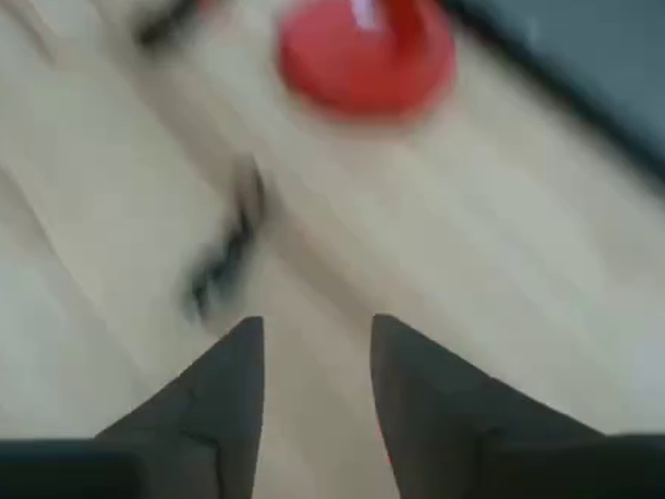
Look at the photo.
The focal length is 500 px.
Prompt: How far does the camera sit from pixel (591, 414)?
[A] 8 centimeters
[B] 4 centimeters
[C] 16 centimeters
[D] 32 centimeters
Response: [D] 32 centimeters

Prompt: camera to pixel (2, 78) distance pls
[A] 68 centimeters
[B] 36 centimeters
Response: [B] 36 centimeters

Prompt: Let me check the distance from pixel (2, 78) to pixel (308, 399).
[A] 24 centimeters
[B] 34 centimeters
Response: [B] 34 centimeters

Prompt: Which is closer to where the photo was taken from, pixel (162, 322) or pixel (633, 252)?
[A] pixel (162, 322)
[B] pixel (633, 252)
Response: [A] pixel (162, 322)

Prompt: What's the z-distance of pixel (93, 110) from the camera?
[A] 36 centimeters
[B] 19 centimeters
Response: [A] 36 centimeters

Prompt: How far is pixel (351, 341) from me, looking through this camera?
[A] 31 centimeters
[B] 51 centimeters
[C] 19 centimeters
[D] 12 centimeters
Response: [A] 31 centimeters

